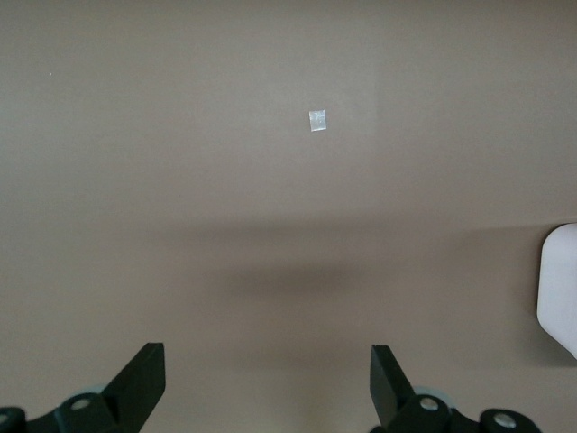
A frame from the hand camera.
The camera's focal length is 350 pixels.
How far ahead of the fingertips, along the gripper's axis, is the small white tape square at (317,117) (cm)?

Approx. 38.9 cm.

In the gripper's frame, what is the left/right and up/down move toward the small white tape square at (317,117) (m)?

Move the gripper 0.050 m to the right and 0.186 m up.

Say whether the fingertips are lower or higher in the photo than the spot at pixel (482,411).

In the photo, the fingertips appear higher than the spot at pixel (482,411).

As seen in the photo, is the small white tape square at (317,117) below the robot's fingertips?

No.

